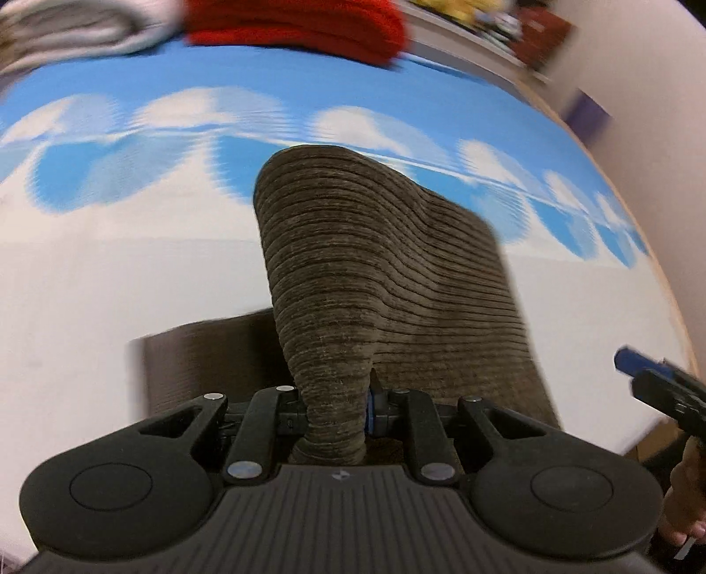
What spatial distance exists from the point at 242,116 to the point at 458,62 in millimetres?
1144

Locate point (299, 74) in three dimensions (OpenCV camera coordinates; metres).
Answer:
(-0.092, -0.471, 0.584)

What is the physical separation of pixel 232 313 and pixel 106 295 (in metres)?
0.135

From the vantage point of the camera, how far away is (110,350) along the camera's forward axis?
0.796ft

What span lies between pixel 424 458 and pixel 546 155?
1099mm

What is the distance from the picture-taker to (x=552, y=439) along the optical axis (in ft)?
0.209

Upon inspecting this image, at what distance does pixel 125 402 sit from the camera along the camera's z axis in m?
0.228

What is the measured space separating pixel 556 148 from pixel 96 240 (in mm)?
1324

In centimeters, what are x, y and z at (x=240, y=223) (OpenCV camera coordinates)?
(-11.6, -8.1, 35.3)

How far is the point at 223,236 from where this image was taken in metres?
0.339

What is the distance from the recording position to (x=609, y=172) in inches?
45.23

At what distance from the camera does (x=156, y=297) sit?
0.282 meters

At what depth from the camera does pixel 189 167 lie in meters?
0.370

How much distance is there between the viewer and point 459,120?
2.324ft

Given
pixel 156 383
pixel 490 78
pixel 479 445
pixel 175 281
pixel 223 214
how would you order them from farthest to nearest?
pixel 490 78 > pixel 223 214 > pixel 175 281 > pixel 156 383 > pixel 479 445

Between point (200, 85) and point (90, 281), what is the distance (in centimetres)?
42.4

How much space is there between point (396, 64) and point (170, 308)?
93.9 centimetres

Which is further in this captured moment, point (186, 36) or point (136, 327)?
point (186, 36)

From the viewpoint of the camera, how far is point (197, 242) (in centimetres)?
32.5

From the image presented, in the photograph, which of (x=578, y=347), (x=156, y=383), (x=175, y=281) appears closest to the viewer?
(x=156, y=383)

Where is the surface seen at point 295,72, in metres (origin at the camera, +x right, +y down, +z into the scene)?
(-0.101, -0.477, 0.584)

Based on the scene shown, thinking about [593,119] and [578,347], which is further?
[593,119]
